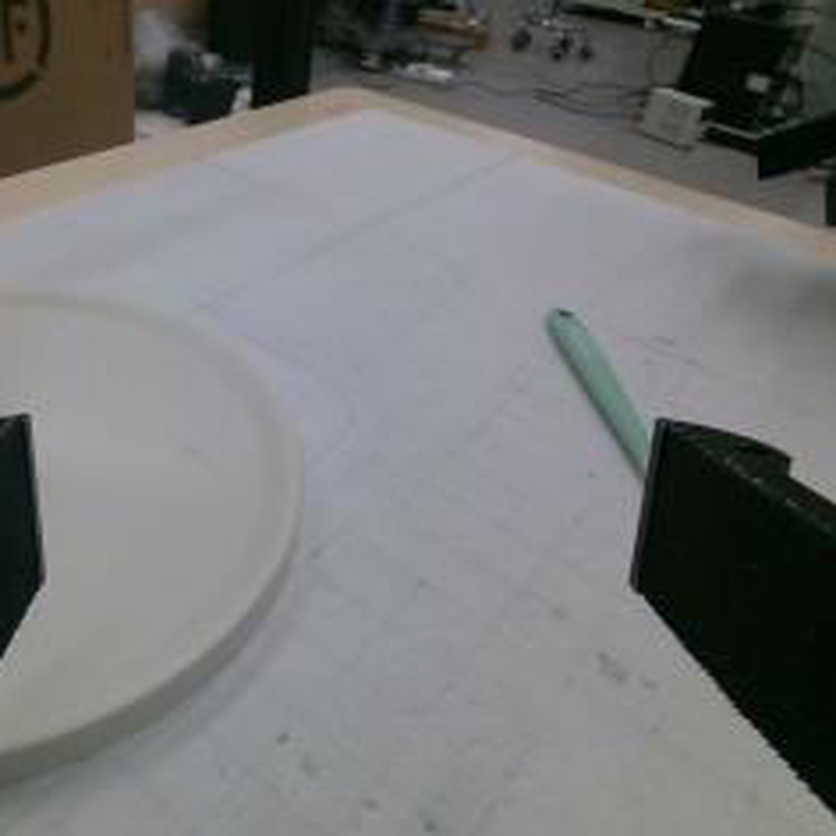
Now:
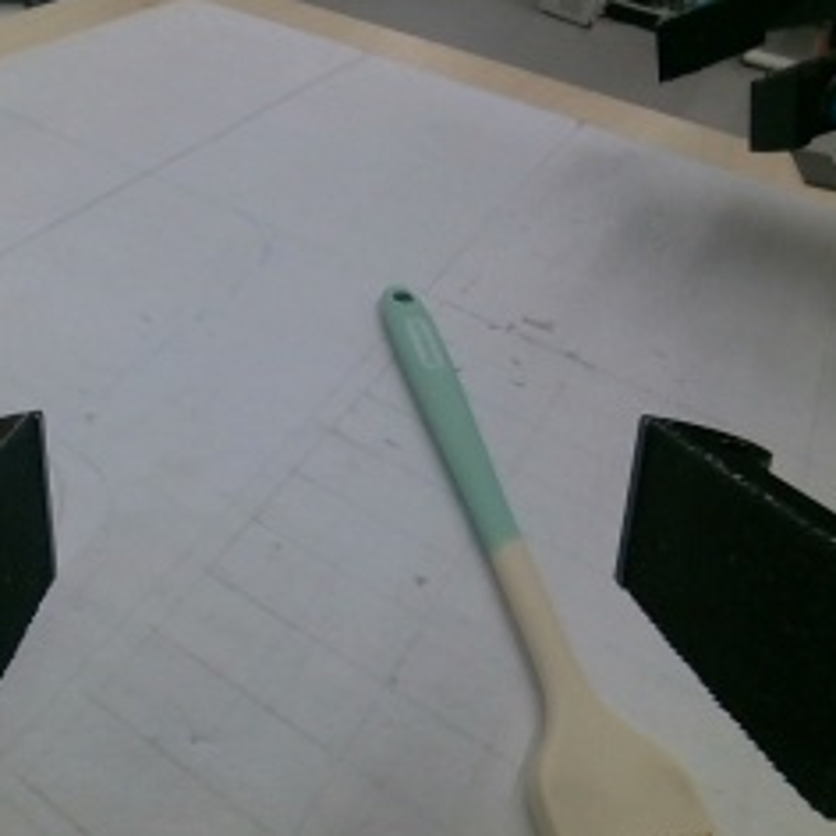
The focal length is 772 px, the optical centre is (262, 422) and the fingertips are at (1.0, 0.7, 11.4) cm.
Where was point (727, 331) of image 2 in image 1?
[814, 357]
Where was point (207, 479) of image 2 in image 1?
[442, 408]
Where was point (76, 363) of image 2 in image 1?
[341, 337]
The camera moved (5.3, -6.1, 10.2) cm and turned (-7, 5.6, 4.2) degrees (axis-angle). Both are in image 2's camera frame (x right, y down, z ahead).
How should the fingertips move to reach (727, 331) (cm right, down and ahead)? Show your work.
Same point in image 1: (814, 357)
Lens distortion: small
Corrected for the turn = (814, 357) rotated by (7, -5.6, -4.2) degrees = (708, 231)
Parallax in y = 231 − 331 = -100 px
Pixels from centre = 231 − 422 = -191 px
Depth = (focal length × move down − pixels from centre × move ahead) / parallax = (772 × (-6.1) − (-191) × 10.2) / (-100) = (-4709.2 − (-1948.2)) / (-100) = -2761 / (-100) = 27.6 cm
Right of the camera ≈ 16.8 cm
Down from the camera ≈ -3.3 cm
From the fingertips = (right, down, depth) − fingertips = (16.8, -3.3, 27.6) − (1.0, 0.7, 11.4) = (15.8, -4.0, 16.2) cm
Between the fingers? no
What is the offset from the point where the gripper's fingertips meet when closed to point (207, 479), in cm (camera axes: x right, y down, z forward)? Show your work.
Same point in image 1: (442, 408)
Lens distortion: small
Corrected for the turn = (442, 408) rotated by (7, -5.6, -4.2) degrees = (360, 304)
Parallax in y = 304 − 479 = -175 px
Pixels from centre = 304 − 422 = -118 px
Depth = (focal length × move down − pixels from centre × move ahead) / parallax = (772 × (-6.1) − (-118) × 10.2) / (-175) = (-4709.2 − (-1203.6)) / (-175) = -3505.6 / (-175) = 20.0 cm
Right of the camera = (x − centre x) × depth / focal length = (207 − 262) × 20.0 / 772 = -1.4 cm
Down from the camera = (y − centre y) × depth / focal length = (479 − 422) × 20.0 / 772 = 1.5 cm
From the fingertips = (right, down, depth) − fingertips = (-1.4, 1.5, 20.0) − (1.0, 0.7, 11.4) = (-2.4, 0.8, 8.6) cm
Between the fingers? no
